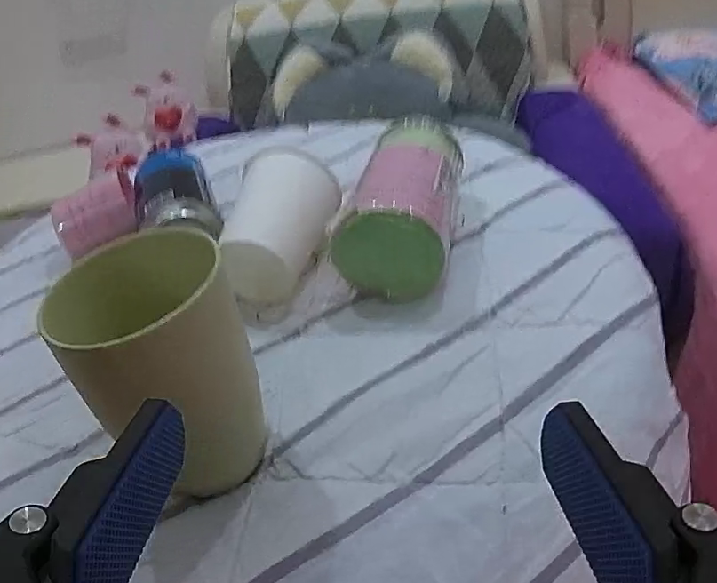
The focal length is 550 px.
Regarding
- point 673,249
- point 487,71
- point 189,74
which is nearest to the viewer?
point 673,249

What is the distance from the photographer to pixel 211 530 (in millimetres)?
215

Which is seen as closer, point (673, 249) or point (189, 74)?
point (673, 249)

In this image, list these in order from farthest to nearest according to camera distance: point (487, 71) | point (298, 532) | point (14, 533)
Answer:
point (487, 71)
point (298, 532)
point (14, 533)

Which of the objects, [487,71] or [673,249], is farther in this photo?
[487,71]

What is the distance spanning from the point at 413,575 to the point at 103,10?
1.574 metres

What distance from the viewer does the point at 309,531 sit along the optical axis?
20.8 centimetres

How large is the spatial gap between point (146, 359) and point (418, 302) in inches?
7.06

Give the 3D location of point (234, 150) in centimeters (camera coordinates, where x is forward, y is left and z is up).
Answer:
(55.9, 13.2, 14.8)

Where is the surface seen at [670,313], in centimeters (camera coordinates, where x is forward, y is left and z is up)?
(62.8, -40.2, -3.2)

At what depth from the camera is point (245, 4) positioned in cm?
116.9

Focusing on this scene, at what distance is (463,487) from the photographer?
0.213m

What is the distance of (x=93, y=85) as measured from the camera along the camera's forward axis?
1.417m

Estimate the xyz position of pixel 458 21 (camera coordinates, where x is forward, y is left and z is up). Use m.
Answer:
(1.030, -0.209, 0.558)

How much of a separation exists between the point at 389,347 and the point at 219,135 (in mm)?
914

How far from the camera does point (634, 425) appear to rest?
23.4cm

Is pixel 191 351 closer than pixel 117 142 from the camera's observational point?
Yes

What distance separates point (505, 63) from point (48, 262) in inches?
37.05

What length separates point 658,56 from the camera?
96.8cm

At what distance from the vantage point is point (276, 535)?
0.209m

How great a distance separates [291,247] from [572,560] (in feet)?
0.745

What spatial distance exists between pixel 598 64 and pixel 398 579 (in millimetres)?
1218

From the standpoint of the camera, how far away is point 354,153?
0.506 meters
